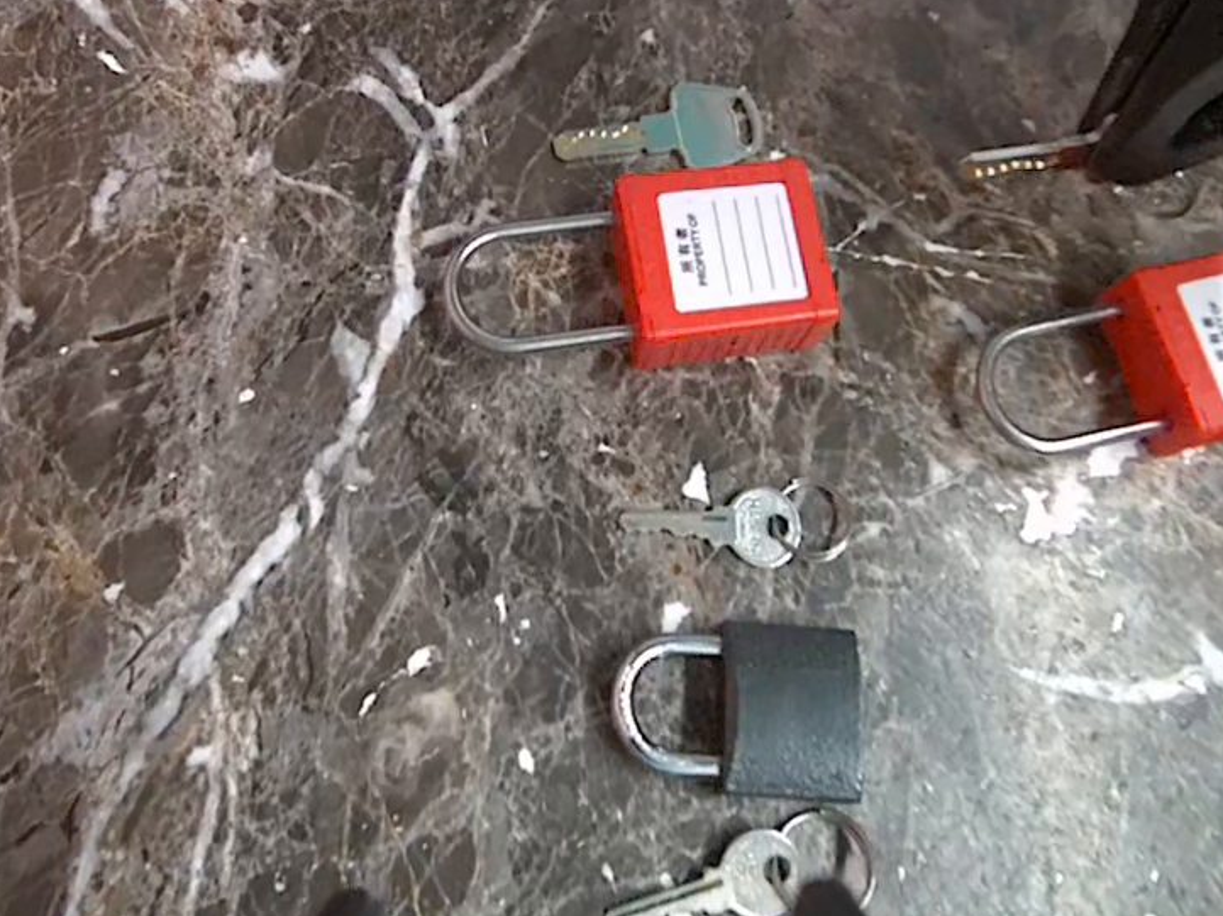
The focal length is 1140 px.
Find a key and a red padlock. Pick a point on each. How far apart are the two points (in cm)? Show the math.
Key: pixel (710, 127), depth ≈ 28.7 cm
Red padlock: pixel (722, 248), depth ≈ 25.6 cm
Difference across the image ≈ 2.9 cm
Depth difference = 28.7 - 25.6 = 3.1 cm
Total distance = √(difference across the image² + depth difference²) = √(2.9² + 3.1²) = 4.2 cm
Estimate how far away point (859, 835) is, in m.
0.232
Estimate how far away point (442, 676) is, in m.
0.238
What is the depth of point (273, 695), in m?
0.234
